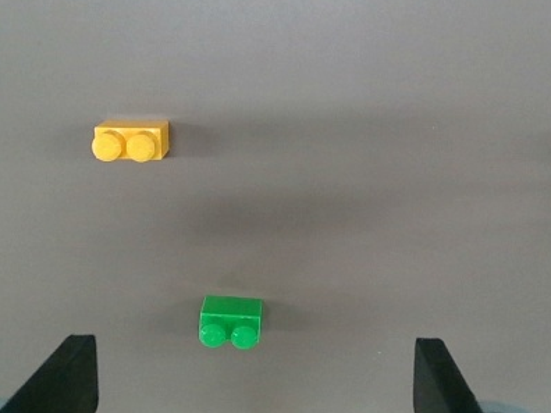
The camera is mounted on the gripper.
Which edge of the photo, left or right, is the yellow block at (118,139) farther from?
right
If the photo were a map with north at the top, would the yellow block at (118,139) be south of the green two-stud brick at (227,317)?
no
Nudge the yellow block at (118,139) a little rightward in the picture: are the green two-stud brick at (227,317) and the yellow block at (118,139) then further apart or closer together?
closer together
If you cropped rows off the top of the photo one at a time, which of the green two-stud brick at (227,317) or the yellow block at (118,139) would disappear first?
the yellow block
